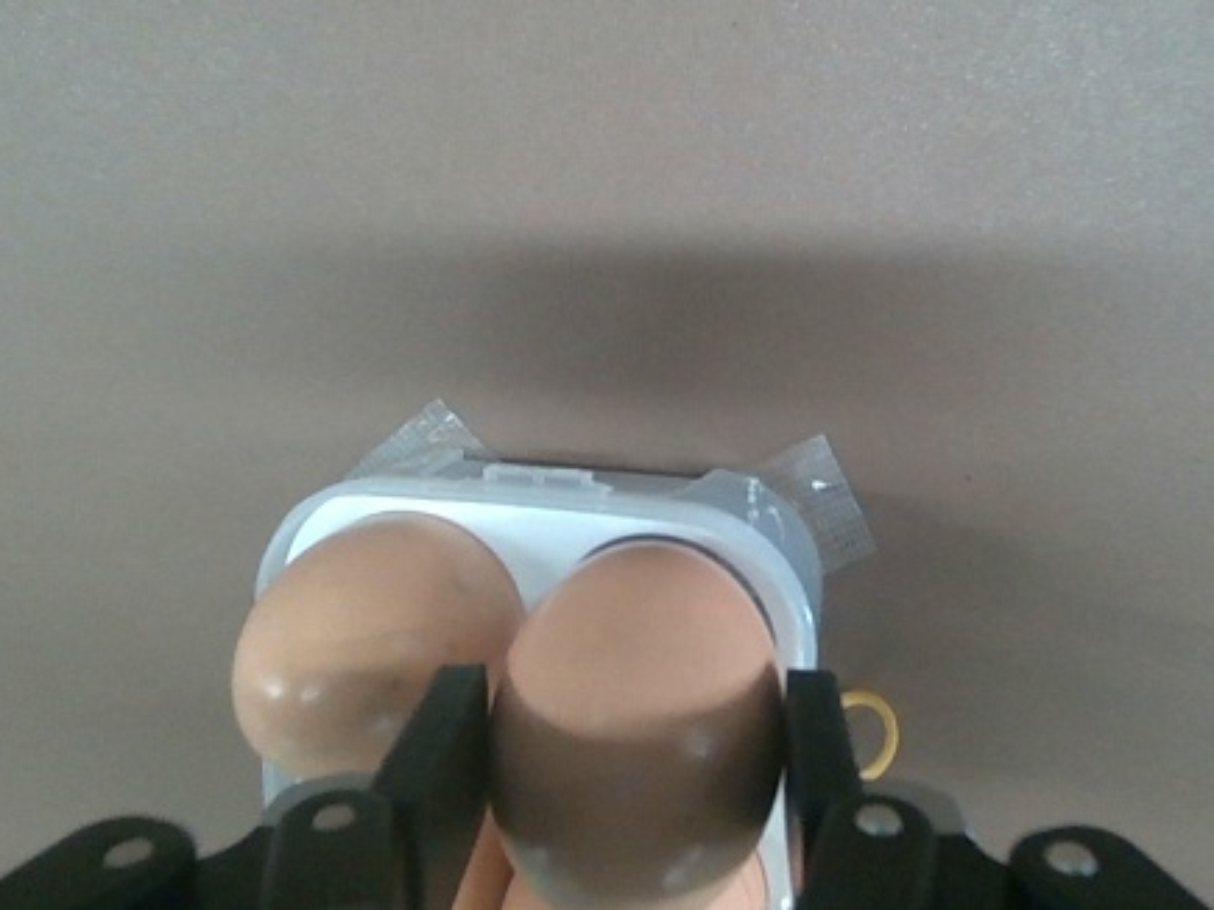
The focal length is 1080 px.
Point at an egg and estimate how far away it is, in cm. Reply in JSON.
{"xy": [400, 598], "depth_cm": 18.3}
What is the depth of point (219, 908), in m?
0.109
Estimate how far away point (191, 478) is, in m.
0.238
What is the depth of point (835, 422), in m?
0.209
